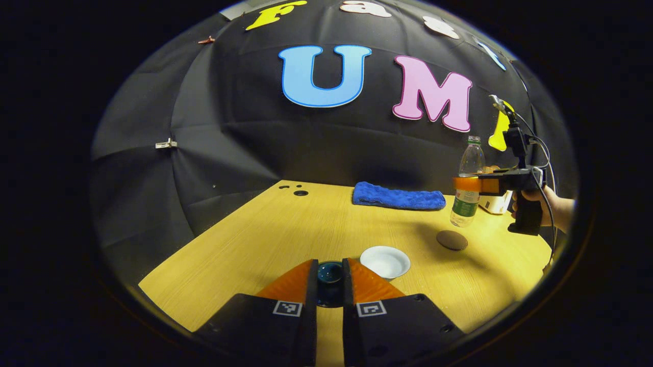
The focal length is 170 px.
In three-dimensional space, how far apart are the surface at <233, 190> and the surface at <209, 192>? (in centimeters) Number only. 11
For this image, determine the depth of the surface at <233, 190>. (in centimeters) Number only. 65
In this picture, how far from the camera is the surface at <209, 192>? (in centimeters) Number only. 57
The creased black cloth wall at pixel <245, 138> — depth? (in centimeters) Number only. 59
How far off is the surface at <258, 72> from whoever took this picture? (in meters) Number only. 0.44
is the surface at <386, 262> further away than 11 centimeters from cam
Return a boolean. true
